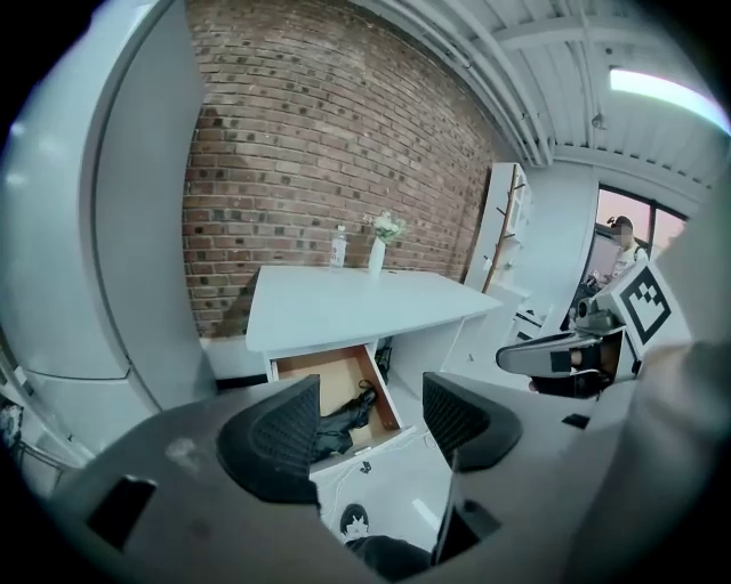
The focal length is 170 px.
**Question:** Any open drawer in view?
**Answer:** yes

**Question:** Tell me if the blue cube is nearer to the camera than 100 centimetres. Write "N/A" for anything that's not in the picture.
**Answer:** N/A

